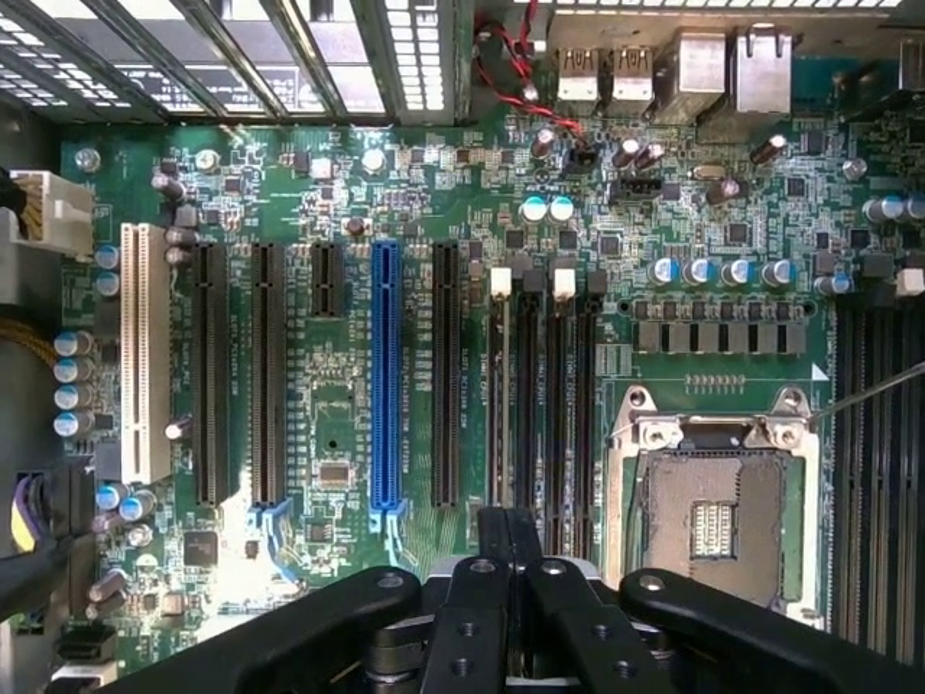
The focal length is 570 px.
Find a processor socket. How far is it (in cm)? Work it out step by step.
Pixel: (716, 515)
Endpoints: (605, 504), (819, 506)
Size in pixels = sqrt((819 - 605)^2 + (506 - 504)^2) = 214 px
Actual size: about 7.8 cm
Depth = focal length * actual size / size in pixels = 570 * 7.8 / 214 = 20.8 cm
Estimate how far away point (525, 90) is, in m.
0.19
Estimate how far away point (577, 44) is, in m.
0.18
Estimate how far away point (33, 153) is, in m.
0.19
